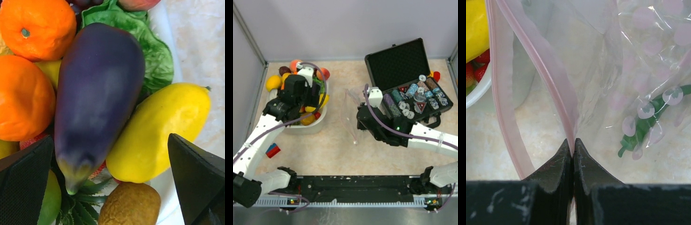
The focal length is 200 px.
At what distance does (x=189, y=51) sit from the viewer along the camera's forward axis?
1.219 feet

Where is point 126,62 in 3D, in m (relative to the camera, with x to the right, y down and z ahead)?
(0.011, -0.039, 0.160)

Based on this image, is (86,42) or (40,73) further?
(40,73)

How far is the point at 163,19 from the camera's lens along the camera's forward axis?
233 millimetres

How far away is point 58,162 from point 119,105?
2.69 inches

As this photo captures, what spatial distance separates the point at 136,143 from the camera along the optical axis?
180 mm

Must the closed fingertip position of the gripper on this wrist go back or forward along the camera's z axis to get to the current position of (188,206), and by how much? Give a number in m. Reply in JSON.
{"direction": "back", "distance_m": 0.040}

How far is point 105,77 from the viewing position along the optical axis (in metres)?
0.157

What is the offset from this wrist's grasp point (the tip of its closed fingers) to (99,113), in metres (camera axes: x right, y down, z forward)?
(-0.010, -0.019, 0.009)

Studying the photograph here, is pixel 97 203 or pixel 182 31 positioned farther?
pixel 182 31

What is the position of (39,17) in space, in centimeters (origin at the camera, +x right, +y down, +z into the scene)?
(-6.4, -8.2, 17.4)

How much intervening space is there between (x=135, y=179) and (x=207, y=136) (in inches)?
8.66

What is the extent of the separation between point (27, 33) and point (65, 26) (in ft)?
0.116

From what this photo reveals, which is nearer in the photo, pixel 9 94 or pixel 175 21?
pixel 9 94

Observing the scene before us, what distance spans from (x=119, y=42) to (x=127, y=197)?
0.452 feet

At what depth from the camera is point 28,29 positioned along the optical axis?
180 millimetres

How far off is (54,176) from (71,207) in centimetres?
4.1

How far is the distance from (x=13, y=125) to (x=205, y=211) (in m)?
0.155

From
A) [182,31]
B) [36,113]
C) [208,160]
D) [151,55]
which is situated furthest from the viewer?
[182,31]

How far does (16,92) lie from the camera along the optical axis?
170mm

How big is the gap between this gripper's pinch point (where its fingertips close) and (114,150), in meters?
0.046

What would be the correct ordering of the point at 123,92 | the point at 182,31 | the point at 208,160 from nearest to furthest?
1. the point at 208,160
2. the point at 123,92
3. the point at 182,31

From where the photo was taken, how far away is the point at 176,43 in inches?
14.80

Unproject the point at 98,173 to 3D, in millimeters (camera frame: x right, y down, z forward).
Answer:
(-15, 65, 216)

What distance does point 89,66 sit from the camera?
158 millimetres

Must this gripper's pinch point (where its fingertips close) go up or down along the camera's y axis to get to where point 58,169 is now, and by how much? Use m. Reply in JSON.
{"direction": "down", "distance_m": 0.039}

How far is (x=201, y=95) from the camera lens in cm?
17.4
